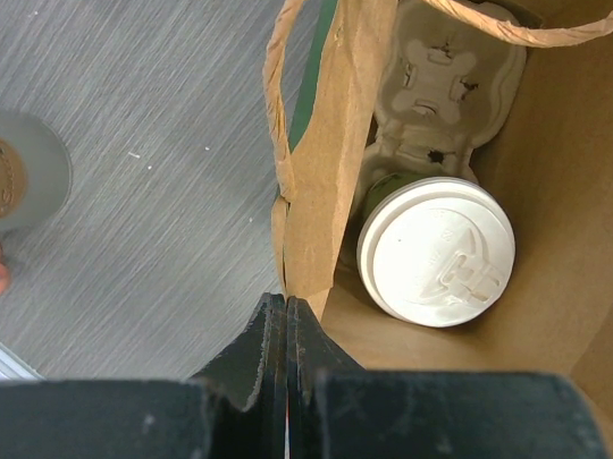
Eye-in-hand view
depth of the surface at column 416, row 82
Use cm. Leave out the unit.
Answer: 31.0
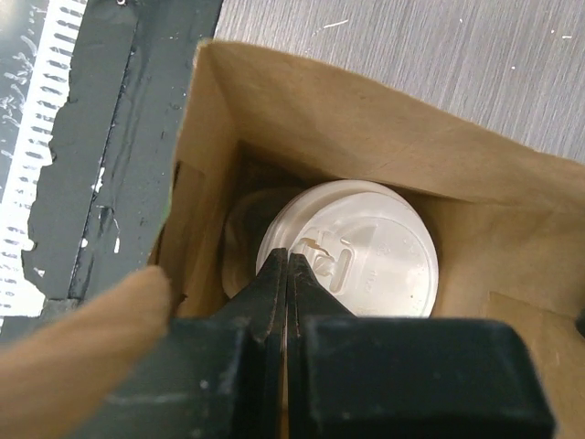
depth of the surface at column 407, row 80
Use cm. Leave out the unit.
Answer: 34.2
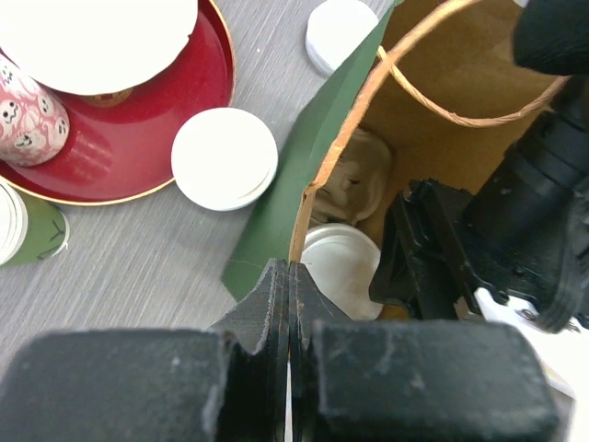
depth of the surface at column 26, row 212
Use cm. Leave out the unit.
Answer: 29.9
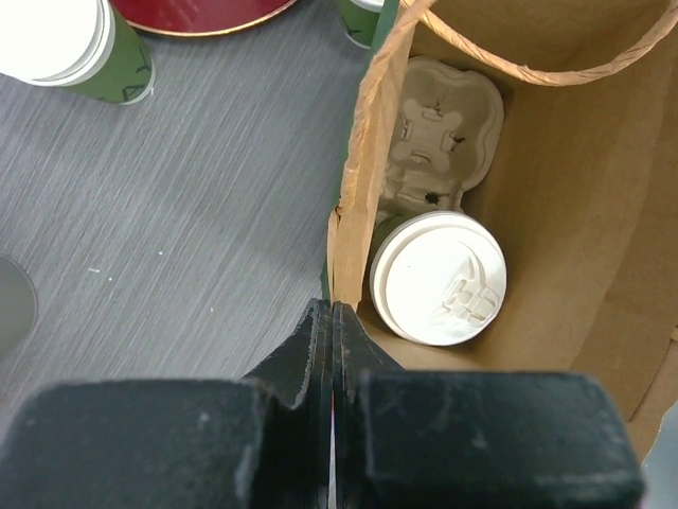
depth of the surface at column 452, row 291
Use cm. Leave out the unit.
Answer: 25.9
